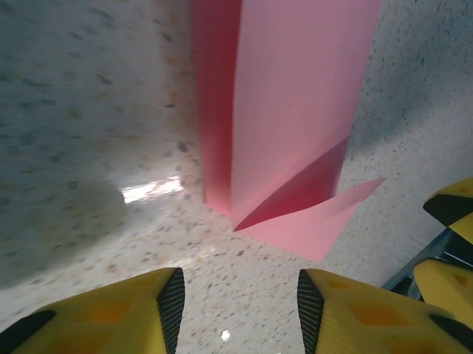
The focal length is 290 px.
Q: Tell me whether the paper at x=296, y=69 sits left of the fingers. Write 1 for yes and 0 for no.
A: 0
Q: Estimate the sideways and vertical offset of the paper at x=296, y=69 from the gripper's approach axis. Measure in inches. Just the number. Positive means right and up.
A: [0.9, 2.3]
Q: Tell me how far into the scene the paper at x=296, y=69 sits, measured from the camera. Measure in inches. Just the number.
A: 4.9
